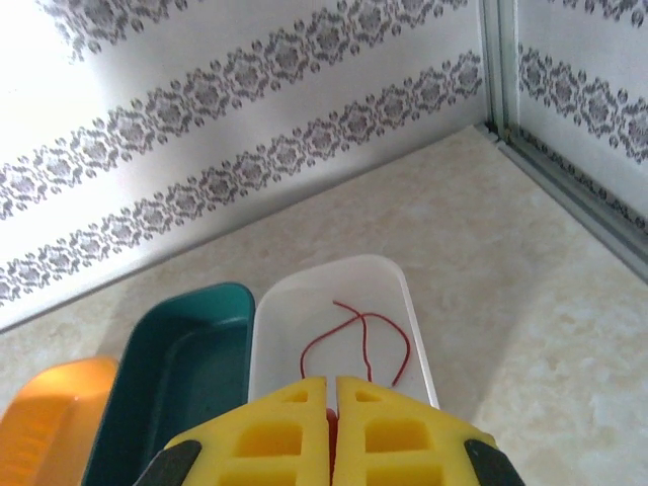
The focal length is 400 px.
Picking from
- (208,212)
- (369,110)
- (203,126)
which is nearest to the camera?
(203,126)

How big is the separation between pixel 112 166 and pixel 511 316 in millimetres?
558

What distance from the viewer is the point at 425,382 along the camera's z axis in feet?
1.06

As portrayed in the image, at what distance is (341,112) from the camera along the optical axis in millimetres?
593

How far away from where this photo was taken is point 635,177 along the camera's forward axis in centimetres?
42.9

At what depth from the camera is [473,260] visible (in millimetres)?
454

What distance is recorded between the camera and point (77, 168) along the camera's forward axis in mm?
567

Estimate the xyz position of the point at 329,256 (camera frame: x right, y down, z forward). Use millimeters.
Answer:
(7, 13, 541)

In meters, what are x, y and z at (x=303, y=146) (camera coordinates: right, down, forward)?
(-0.032, -0.156, 0.616)

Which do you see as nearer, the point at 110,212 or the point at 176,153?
the point at 176,153

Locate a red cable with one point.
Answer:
(362, 316)

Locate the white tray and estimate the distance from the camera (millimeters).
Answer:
[334, 268], 440 millimeters

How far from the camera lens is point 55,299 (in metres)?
0.70

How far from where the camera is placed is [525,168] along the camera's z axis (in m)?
0.54

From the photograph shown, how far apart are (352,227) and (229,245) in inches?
8.15

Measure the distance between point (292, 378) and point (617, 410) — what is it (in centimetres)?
29.0

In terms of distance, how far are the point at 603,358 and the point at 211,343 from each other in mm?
419

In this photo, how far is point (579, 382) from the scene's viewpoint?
33.4cm

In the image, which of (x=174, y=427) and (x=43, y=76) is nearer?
(x=174, y=427)
